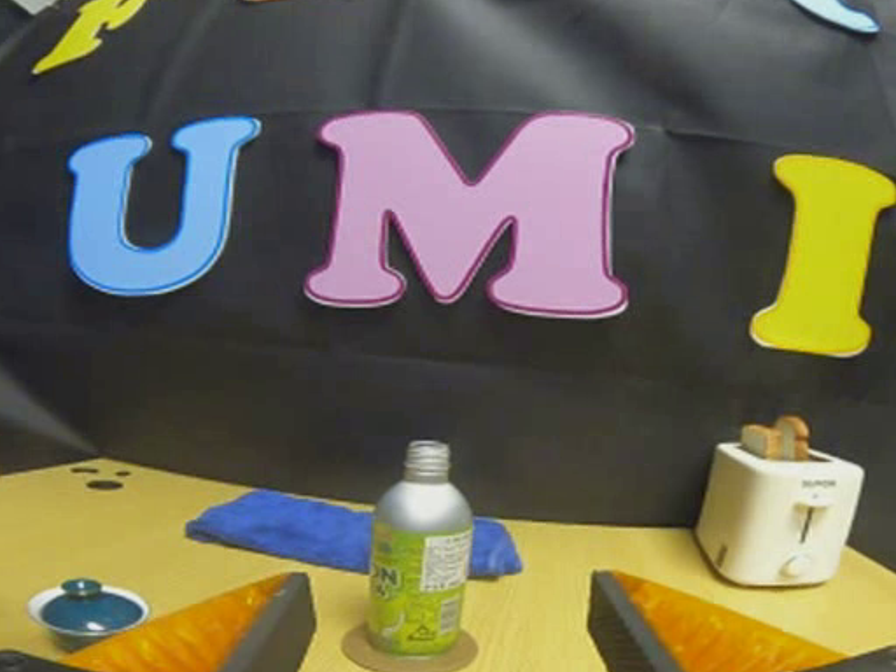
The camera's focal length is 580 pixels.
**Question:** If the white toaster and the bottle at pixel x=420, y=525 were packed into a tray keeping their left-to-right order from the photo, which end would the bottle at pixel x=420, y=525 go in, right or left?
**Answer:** left

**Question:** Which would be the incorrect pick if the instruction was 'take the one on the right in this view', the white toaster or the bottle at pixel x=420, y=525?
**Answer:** the bottle

